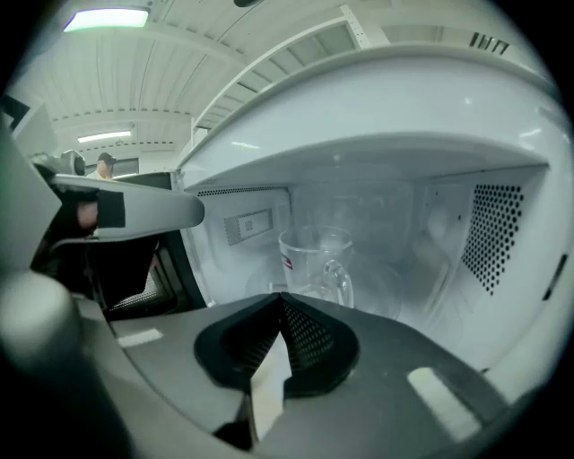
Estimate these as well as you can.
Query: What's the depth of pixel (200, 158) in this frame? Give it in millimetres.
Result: 101mm
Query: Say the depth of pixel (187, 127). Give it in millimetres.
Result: 2370mm
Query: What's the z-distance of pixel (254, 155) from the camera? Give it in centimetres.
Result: 6.7cm
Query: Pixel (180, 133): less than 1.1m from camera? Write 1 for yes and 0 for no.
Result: 0
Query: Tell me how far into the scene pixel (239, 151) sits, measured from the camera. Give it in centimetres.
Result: 7.2cm
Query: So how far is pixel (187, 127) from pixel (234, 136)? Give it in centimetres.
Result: 395.0cm
